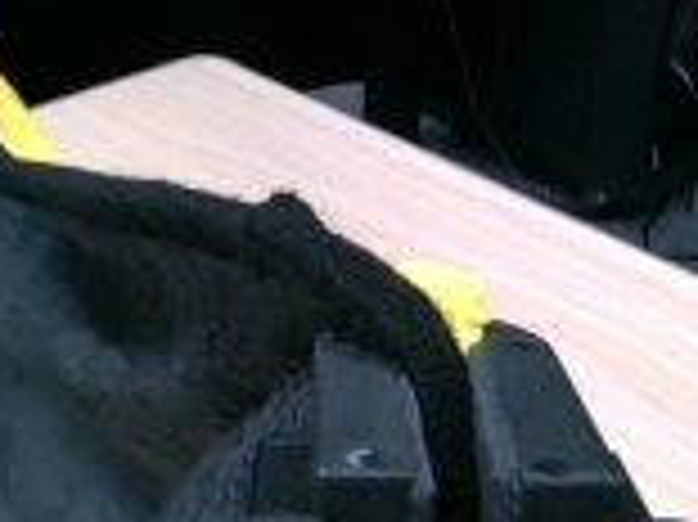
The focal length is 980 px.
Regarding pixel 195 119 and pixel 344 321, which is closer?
pixel 344 321

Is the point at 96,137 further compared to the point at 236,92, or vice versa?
the point at 236,92

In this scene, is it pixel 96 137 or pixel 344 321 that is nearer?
pixel 344 321

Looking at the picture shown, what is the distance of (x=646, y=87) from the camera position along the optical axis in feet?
5.878

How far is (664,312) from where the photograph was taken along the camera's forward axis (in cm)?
54.3

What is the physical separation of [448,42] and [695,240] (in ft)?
2.030

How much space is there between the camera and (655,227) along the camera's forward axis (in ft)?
6.460

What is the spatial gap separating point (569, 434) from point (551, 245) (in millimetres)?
528

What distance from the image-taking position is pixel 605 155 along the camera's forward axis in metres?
1.903

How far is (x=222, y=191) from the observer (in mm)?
643

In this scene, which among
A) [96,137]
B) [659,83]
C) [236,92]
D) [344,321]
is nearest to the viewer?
[344,321]

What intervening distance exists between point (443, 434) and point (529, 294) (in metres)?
0.475

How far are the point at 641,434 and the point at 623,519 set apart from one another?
407 mm

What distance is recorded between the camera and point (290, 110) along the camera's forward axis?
74.7 cm

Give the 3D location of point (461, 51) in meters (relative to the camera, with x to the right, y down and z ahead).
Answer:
(0.219, -0.407, 1.951)

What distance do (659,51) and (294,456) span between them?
1788mm

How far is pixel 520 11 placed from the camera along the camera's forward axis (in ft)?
6.281

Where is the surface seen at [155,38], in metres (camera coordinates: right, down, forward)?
(-0.286, -0.327, 1.456)

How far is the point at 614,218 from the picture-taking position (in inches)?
78.12

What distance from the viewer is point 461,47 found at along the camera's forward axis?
1.943m

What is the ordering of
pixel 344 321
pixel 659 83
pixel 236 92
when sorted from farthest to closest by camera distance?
1. pixel 659 83
2. pixel 236 92
3. pixel 344 321

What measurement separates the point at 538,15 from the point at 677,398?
151.1cm

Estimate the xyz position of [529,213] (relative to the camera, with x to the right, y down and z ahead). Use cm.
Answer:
(11.4, -2.9, 63.0)
